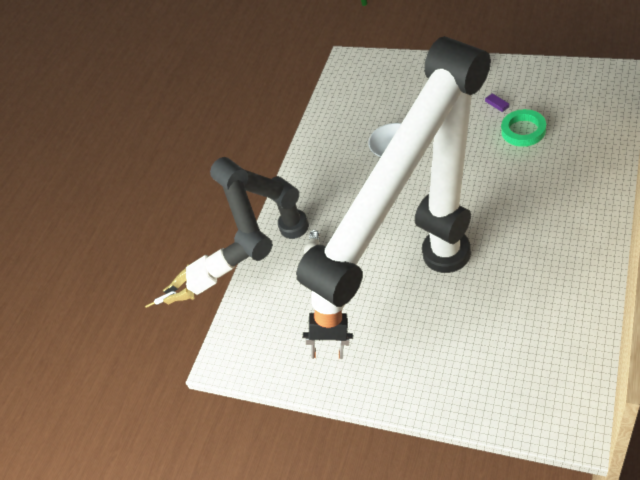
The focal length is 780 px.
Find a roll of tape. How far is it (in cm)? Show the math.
Position in the image: (527, 138)
Endpoints: (501, 128), (545, 128)
Size in pixels = 545 - 501 = 44 px
Physical size ≈ 11.0 cm
Distance from the camera = focal length * physical size / size in pixels = 780 * 11.0 / 44 = 195.0 cm
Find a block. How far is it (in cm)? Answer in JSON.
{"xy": [497, 102], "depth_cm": 209.8}
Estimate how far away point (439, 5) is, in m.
3.59
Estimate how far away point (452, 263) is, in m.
1.78
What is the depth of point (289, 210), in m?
1.90
